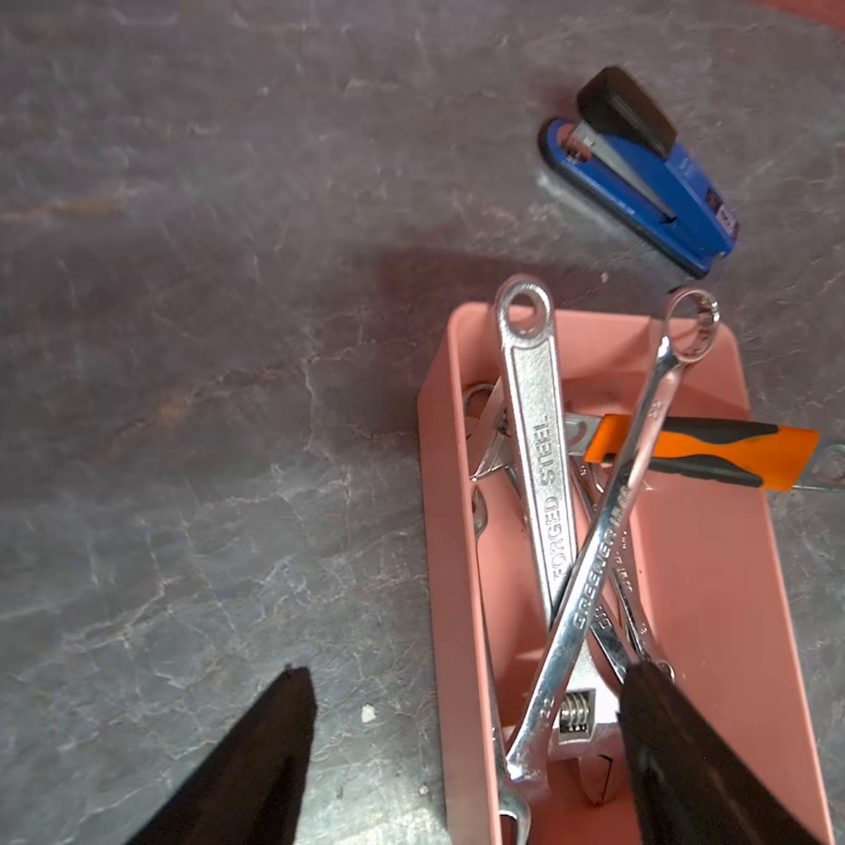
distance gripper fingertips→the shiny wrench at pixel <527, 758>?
6 inches.
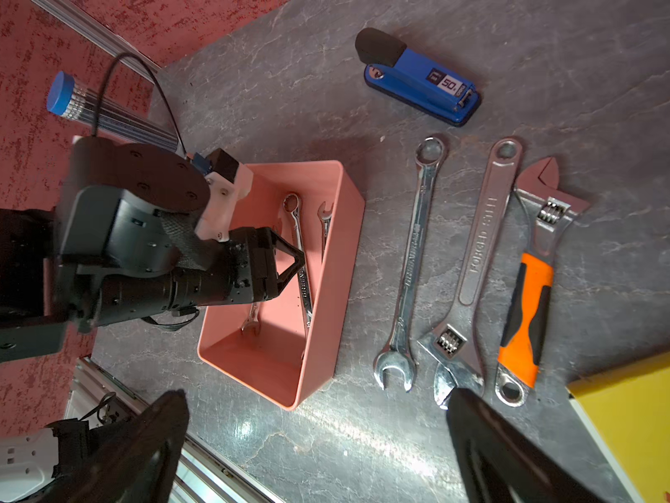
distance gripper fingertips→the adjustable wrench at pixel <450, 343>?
9 inches.
